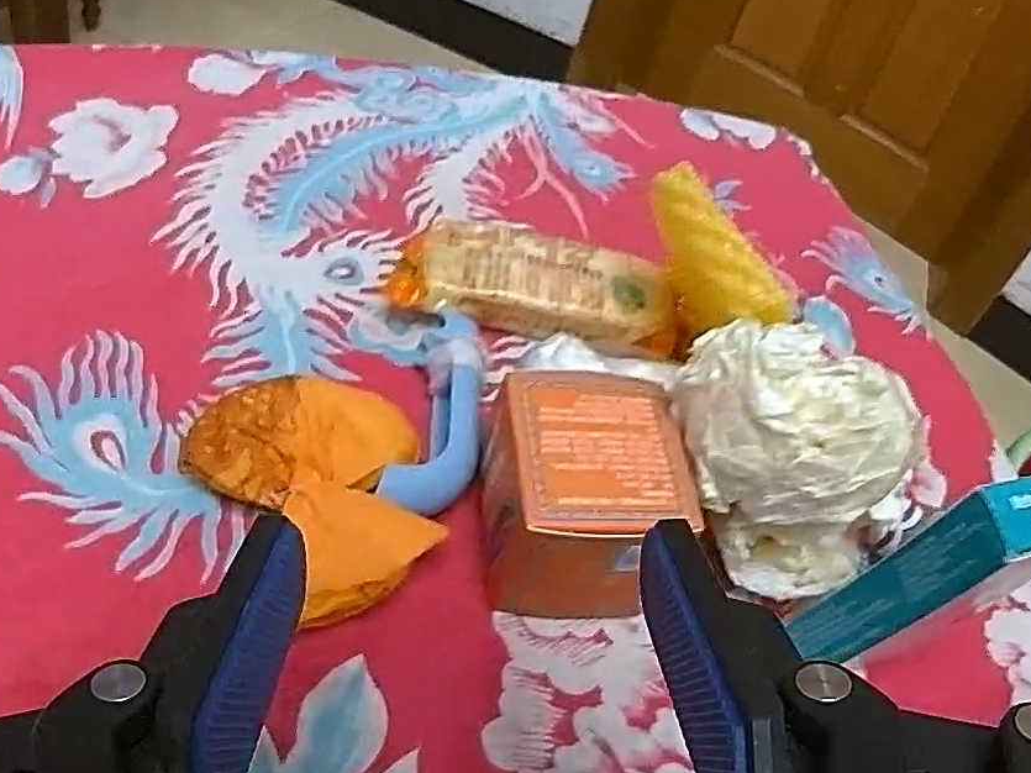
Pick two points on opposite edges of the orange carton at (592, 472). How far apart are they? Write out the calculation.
True size: about 6.4 cm
Opposite edges: (592, 373), (592, 615)
Apparent size = 615 - 373 = 242 px
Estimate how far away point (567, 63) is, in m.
1.499
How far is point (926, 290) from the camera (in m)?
1.408
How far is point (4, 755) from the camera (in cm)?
6.4
